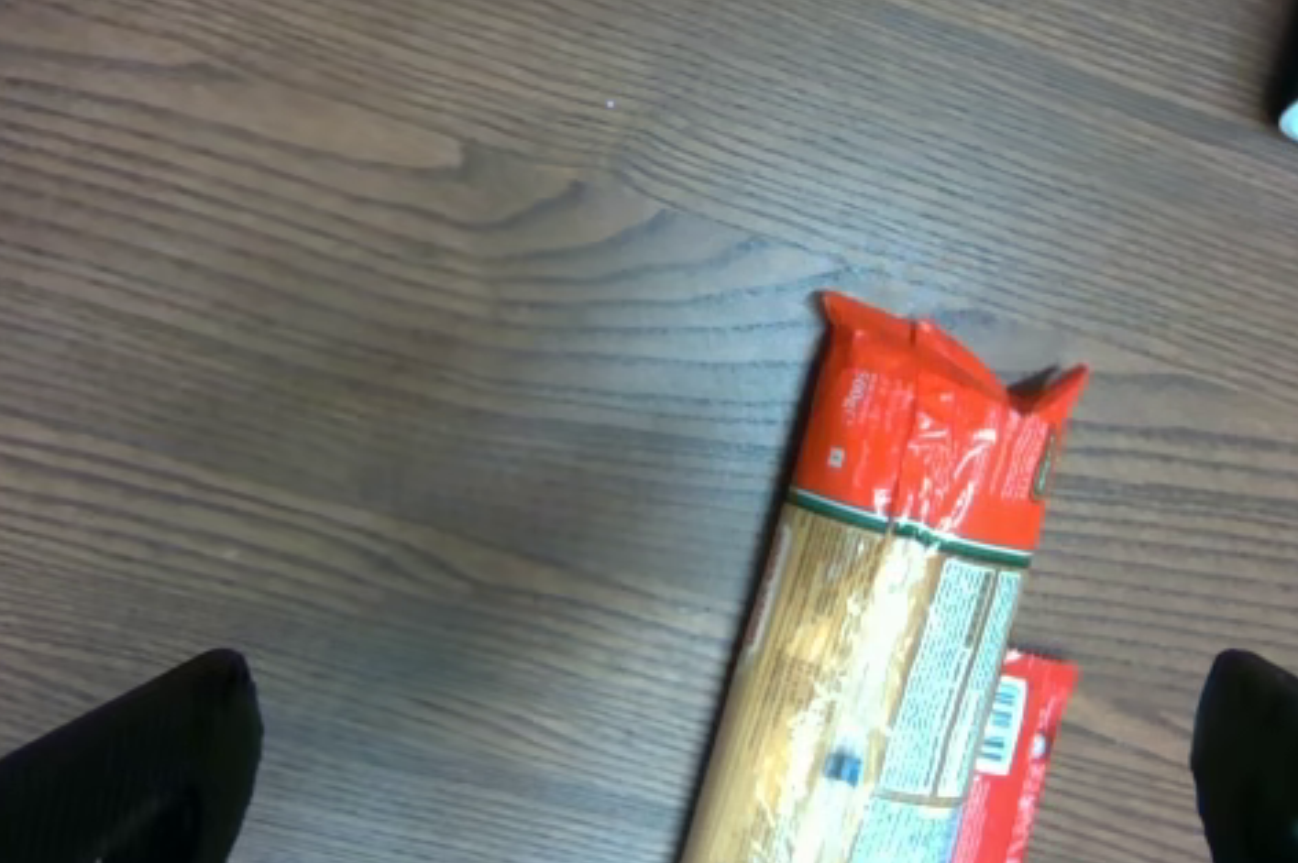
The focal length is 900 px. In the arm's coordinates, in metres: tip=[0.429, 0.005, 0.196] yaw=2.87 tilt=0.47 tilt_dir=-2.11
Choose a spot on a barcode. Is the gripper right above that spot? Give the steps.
Barcode: pixel (1013, 688)
Spot straight below the gripper: (624, 487)
Offset right in the picture ≈ 0.133 m
Offset up in the picture ≈ -0.068 m
Picture right, in the arm's axes = (cos(yaw), sin(yaw)) = (cos(2.87), sin(2.87)) = (-0.963, 0.268)
Picture up, in the arm's axes = (-sin(yaw), cos(yaw)) = (-0.268, -0.963)
Move = offset right × picture right + offset up × picture up = 0.133 × (-0.963, 0.268) + (-0.068) × (-0.268, -0.963) = (-0.110, 0.101) m
Goal = tip + move = (0.429, 0.005) + (-0.110, 0.101) = (0.319, 0.106) m
Distance to move = √((-0.110)² + 0.101²) = 0.149 m
Lined up (within 0.02 m)? 0.149 ≥ 0.02, so no
